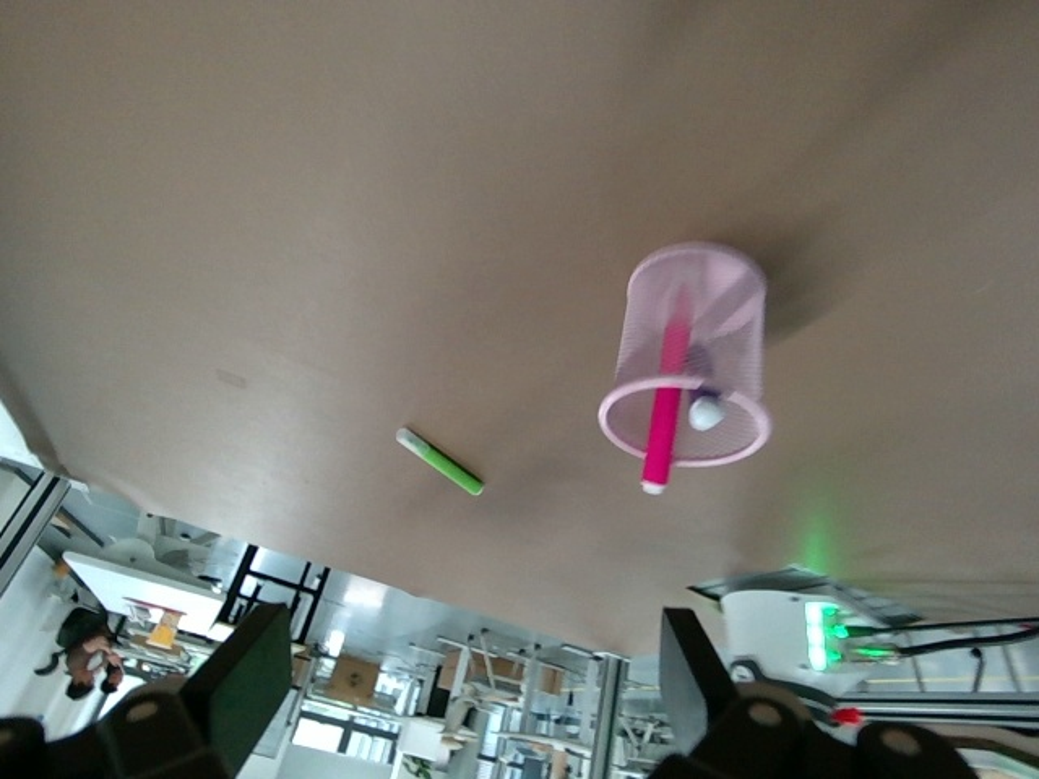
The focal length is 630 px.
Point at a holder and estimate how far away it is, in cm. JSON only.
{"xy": [713, 317], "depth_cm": 32.2}
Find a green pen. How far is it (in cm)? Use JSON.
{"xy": [439, 461], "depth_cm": 63.2}
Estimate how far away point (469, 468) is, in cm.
65.6
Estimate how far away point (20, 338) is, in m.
0.623
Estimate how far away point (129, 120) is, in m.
0.355
